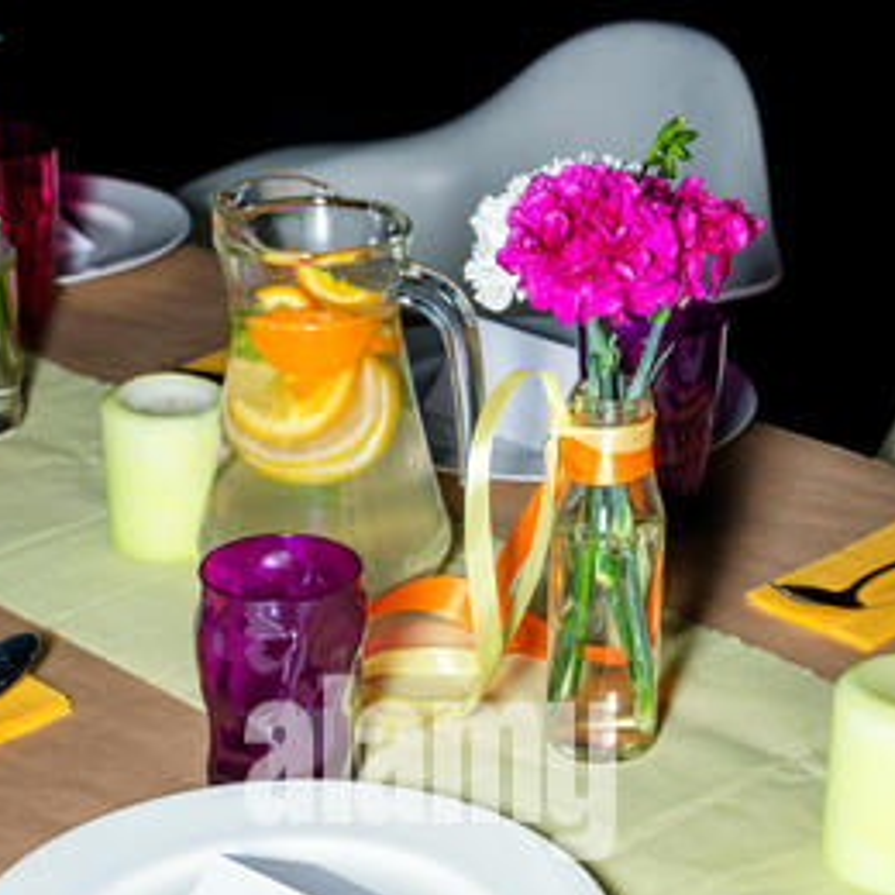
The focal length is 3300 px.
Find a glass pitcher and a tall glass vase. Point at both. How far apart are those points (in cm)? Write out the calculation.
Glass pitcher: at (335, 376), depth ≈ 156.8 cm
Tall glass vase: at (607, 583), depth ≈ 150.7 cm
Difference across the image ≈ 16.2 cm
Depth difference = 156.8 − 150.7 = 6.1 cm
Straight-line distance = √(difference across the image² + depth difference²) = √(16.2² + 6.1²) = 17.3 cm
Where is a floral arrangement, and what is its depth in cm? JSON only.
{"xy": [607, 290], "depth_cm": 138.7}
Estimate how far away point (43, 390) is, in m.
1.944
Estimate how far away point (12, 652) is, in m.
1.595
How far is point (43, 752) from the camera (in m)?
1.540
